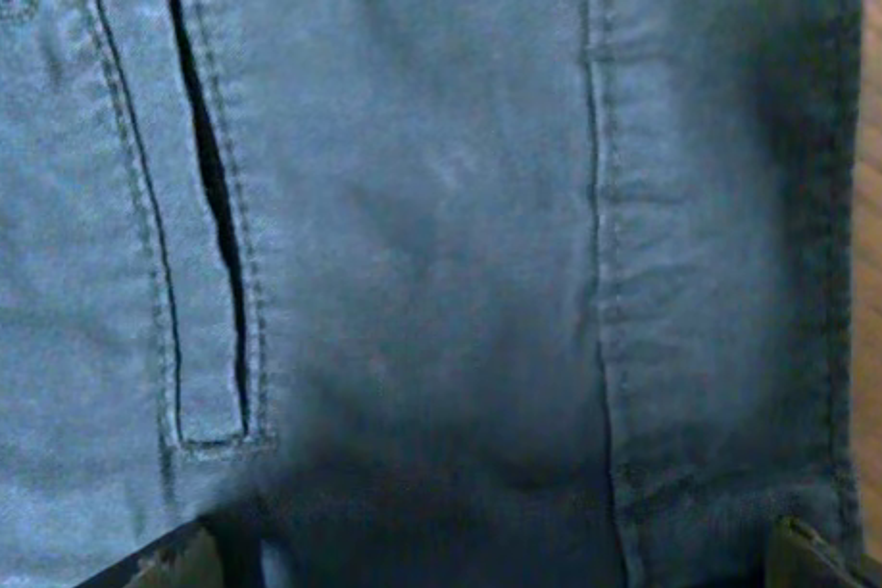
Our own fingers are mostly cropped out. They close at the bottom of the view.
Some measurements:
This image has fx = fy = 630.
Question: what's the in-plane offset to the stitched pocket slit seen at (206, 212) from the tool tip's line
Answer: I'd say 4.5 cm left and 4.9 cm up.

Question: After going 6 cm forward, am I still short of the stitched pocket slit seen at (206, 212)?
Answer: No

